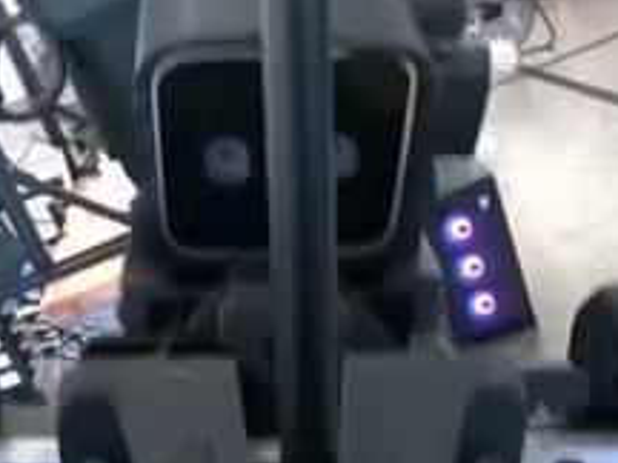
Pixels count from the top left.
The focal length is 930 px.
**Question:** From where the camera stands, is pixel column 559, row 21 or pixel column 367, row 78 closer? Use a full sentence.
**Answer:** Checking pixel column 559, row 21 against pixel column 367, row 78, the one with less depth is pixel column 367, row 78.

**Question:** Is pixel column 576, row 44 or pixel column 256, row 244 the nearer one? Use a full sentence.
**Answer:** Pixel column 576, row 44 and pixel column 256, row 244 differ in depth, and the closer of them is pixel column 256, row 244.

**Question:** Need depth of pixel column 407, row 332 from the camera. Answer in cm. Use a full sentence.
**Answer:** Pixel column 407, row 332 lies at roughly 17 cm from the camera.

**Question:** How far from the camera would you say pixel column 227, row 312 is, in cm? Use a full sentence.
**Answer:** Pixel column 227, row 312 sits 16 cm from the camera.

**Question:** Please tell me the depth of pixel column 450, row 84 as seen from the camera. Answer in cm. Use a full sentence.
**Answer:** Seen from the camera, pixel column 450, row 84 lies at a depth of 16 cm.

